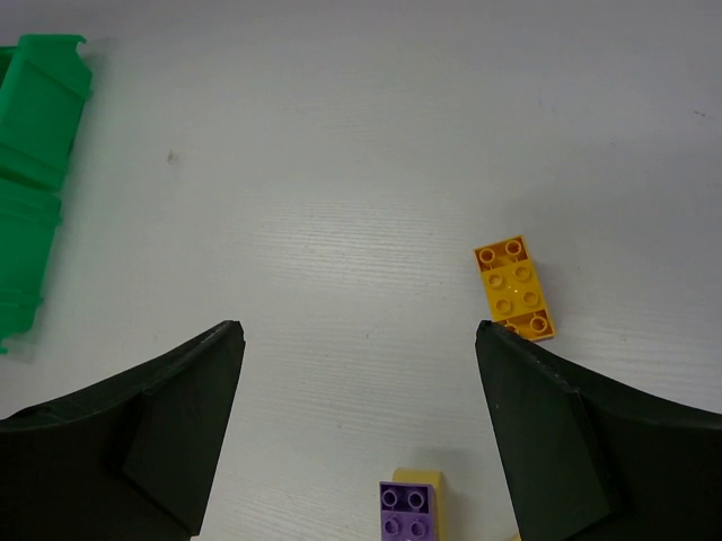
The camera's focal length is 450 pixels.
Operator: Would the long yellow lego at (514, 295) be left of centre in a horizontally flipped copy of this image?
Robot: Yes.
Operator: In pixel coordinates with the origin at the top-left and y increasing downward, which has the smaller y value: the purple brick at (407, 504) or the long yellow lego at (514, 295)?
Robot: The long yellow lego.
Operator: If the robot kept only the right half of the image, would the long yellow lego at (514, 295) still be visible?
Robot: Yes.
